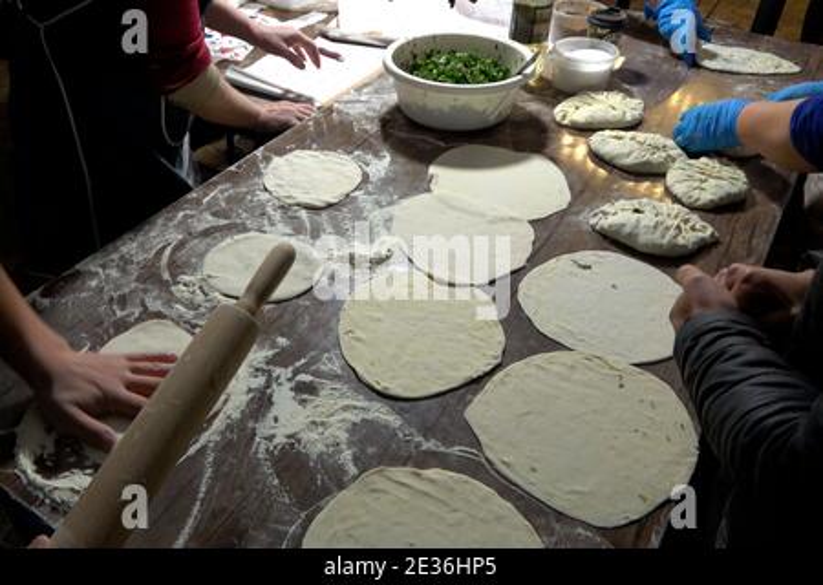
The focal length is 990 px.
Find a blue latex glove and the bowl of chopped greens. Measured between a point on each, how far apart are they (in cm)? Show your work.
Blue latex glove: at (710, 127), depth: about 164.7 cm
Bowl of chopped greens: at (456, 79), depth: about 167.6 cm
Gap across the image: about 43.2 cm
Depth gap = 167.6 - 164.7 = 2.9 cm
Distance = sqrt(gap across the image^2 + depth gap^2) = sqrt(43.2^2 + 2.9^2) = 43.3 cm
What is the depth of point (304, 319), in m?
1.325
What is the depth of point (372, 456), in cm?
116.5
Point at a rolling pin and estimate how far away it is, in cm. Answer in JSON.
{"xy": [172, 412], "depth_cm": 99.2}
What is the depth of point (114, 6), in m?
1.422
